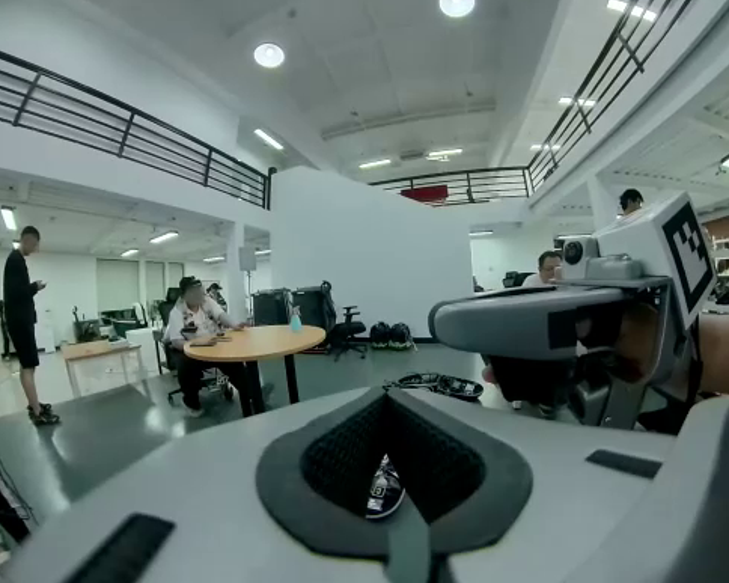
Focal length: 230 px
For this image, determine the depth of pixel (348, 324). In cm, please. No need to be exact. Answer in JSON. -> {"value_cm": 346}
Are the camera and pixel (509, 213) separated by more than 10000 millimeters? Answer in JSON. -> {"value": false}
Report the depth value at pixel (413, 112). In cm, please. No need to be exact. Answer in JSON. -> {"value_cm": 529}
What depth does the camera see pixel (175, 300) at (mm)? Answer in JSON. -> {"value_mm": 2129}
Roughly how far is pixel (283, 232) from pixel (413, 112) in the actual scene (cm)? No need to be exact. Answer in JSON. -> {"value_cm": 496}
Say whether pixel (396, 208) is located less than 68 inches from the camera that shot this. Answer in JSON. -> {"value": false}
